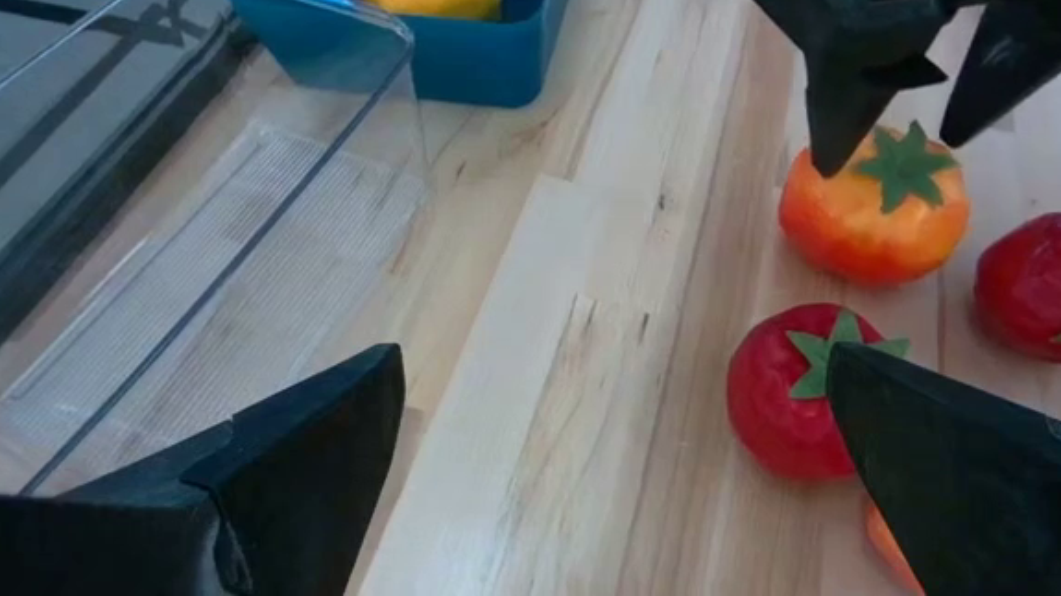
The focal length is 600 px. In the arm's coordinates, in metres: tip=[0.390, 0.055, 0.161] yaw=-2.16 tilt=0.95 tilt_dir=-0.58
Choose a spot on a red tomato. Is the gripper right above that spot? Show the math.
Red tomato: at (805, 395)
Where the gripper would land: (593, 541)
Error right in the image: about 0.074 m
Error up in the image: about 0.036 m
Image right, in the arm's axes = (cos(yaw), sin(yaw)) = (cos(-2.16), sin(-2.16)) = (-0.556, -0.831)
Image up, in the arm's axes = (-sin(yaw), cos(yaw)) = (0.831, -0.556)
Move = error right * image right + error up * image up = 0.074 * (-0.556, -0.831) + 0.036 * (0.831, -0.556) = (-0.011, -0.082) m
Goal = tip + move = (0.390, 0.055) + (-0.011, -0.082) = (0.379, -0.027) m
Length of the move = sqrt((-0.011)^2 + (-0.082)^2) = 0.083 m
Lined up (within 0.02 m)? 0.083 >= 0.02, so no
